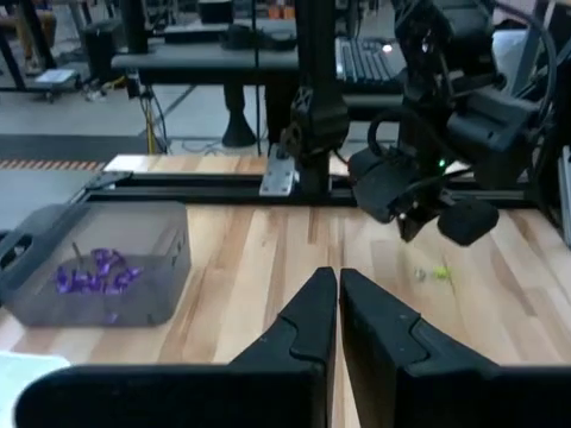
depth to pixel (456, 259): 19.6 inches
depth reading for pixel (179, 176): 26.9 inches
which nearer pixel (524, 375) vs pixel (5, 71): pixel (524, 375)
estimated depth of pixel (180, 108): 137.3 inches
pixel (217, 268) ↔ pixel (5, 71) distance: 201.3 inches
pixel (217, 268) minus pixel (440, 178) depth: 3.7 inches
